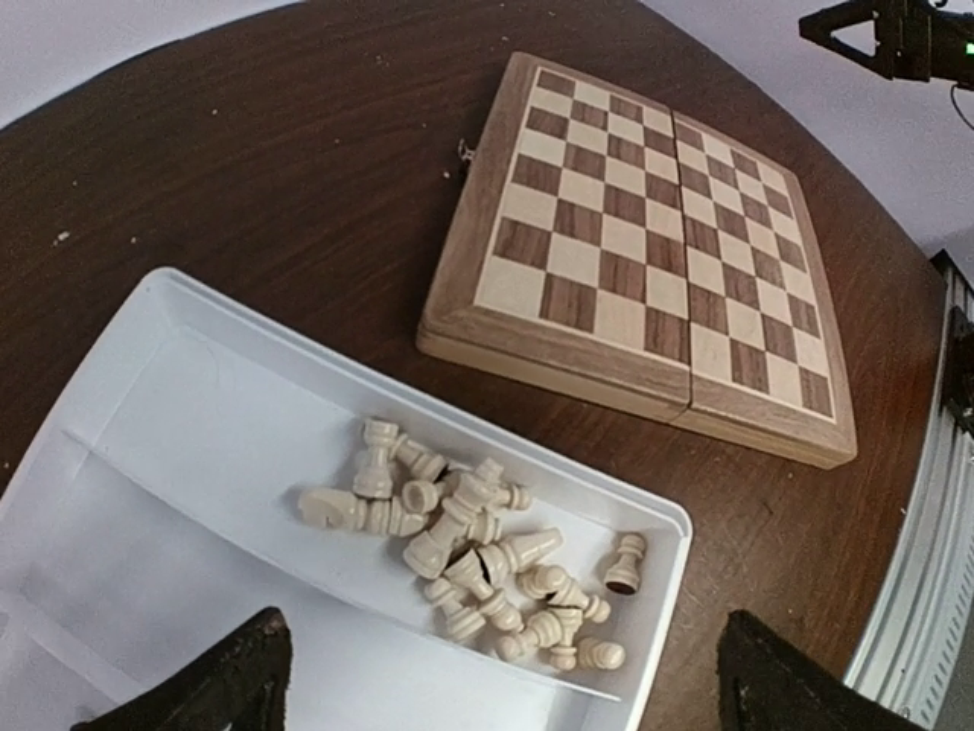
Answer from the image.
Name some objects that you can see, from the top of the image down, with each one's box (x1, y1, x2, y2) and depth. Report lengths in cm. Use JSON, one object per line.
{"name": "wooden chess board", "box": [419, 53, 857, 468], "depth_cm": 28.9}
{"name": "white plastic tray", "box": [0, 270, 691, 731], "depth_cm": 18.5}
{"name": "cream chess piece", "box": [353, 419, 399, 500], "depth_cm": 20.4}
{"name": "cream chess piece", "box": [391, 434, 447, 483], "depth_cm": 21.7}
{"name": "cream chess piece", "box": [403, 474, 496, 579], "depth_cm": 20.0}
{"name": "cream chess piece", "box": [402, 480, 444, 515], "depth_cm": 20.3}
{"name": "cream chess piece", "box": [490, 481, 533, 510], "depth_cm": 22.2}
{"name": "cream chess piece", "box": [298, 487, 428, 536], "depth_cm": 19.6}
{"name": "cream chess piece", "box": [466, 512, 502, 545], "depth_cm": 21.1}
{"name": "cream chess piece", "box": [478, 528, 563, 586], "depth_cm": 20.8}
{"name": "cream chess piece", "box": [604, 533, 647, 595], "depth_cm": 21.4}
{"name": "cream chess piece", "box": [443, 550, 524, 632], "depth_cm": 20.1}
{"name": "cream chess piece", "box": [517, 565, 612, 623], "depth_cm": 20.7}
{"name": "cream chess piece", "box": [425, 577, 485, 643], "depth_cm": 19.3}
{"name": "cream chess piece", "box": [549, 608, 583, 672], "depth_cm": 19.7}
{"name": "cream chess piece", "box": [495, 611, 563, 662], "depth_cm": 19.6}
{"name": "cream chess piece", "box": [577, 637, 625, 670], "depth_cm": 19.3}

